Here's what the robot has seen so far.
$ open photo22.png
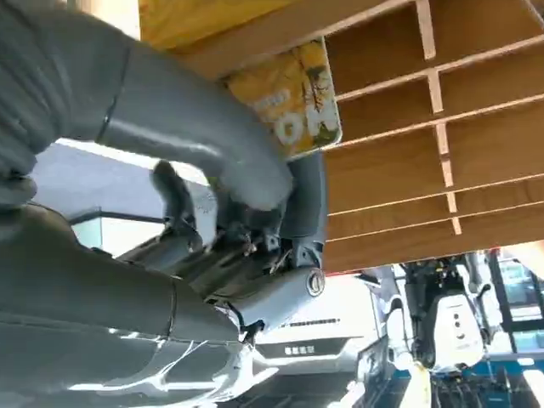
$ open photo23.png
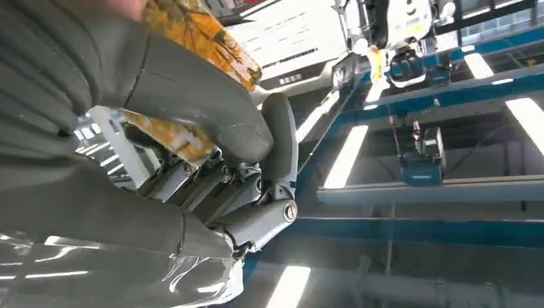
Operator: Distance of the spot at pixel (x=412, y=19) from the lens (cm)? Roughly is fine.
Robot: Around 161 centimetres.
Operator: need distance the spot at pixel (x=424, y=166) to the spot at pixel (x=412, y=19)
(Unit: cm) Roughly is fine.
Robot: Roughly 99 centimetres.
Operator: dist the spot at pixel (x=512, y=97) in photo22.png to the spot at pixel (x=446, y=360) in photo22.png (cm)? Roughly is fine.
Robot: It comes to 208 centimetres.
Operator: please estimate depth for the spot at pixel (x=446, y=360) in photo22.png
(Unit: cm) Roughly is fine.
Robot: Somewhere near 185 centimetres.
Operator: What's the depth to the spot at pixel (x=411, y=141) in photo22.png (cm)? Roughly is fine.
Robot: 19 centimetres from the camera.
